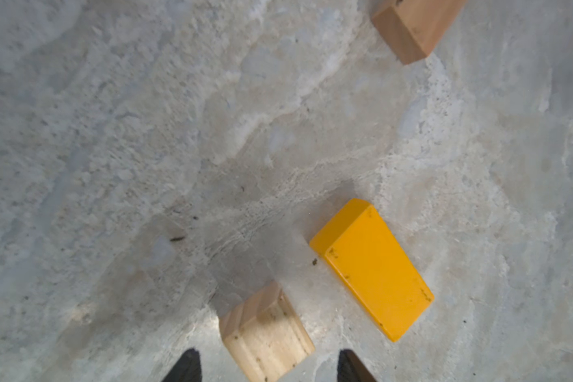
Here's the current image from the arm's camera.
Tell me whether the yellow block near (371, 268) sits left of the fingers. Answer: No
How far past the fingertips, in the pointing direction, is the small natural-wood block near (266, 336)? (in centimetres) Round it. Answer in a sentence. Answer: The approach depth from the fingertips to the small natural-wood block near (266, 336) is about 1 centimetre.
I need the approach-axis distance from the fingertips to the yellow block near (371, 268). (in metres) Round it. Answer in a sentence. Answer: Measured along the approach axis, the fingertips are short of the yellow block near (371, 268) by 0.03 metres.
